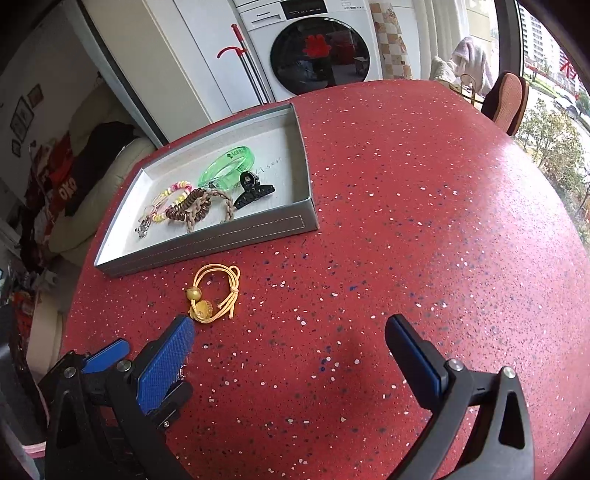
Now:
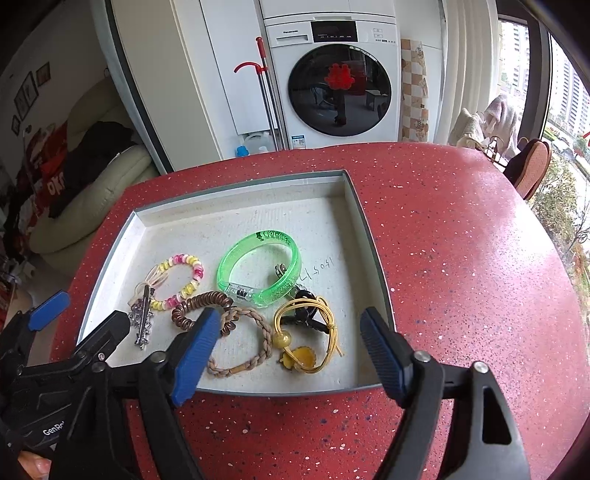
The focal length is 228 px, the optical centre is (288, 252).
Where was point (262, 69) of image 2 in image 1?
[242, 51]
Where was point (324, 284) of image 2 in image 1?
[272, 172]
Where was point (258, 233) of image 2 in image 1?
[228, 154]
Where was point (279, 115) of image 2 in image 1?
[266, 91]
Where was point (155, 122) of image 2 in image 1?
[153, 113]
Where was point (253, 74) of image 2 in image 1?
[235, 57]
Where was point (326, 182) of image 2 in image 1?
[280, 115]
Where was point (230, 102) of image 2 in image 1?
[220, 85]
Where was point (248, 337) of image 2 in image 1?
[217, 215]
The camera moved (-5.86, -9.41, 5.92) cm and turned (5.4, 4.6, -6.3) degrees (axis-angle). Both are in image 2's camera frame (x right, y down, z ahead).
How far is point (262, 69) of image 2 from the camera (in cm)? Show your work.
Same point in image 1: (242, 51)
Lens distortion: too large to triangulate
Depth ~ 63.9 cm
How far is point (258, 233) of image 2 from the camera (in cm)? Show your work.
Same point in image 1: (228, 154)
Lens distortion: too large to triangulate
Depth ~ 21.2 cm
